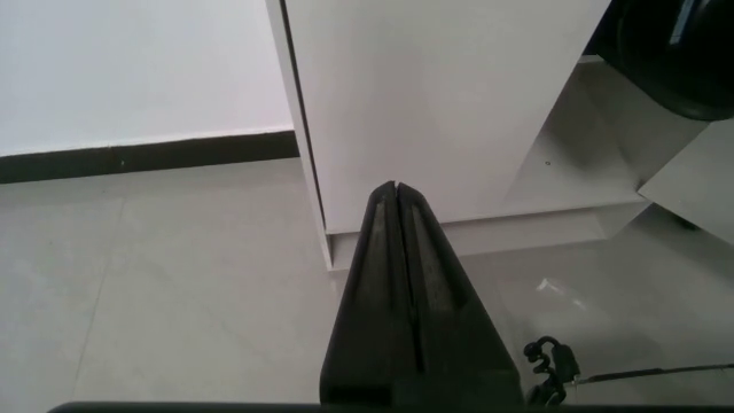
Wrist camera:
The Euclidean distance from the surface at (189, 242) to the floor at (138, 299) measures 0.128 m.
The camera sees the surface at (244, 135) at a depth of 0.742 m.
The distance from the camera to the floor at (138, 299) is 0.646 m.
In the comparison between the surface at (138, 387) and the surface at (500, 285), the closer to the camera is the surface at (138, 387).
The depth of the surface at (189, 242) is 0.703 m.
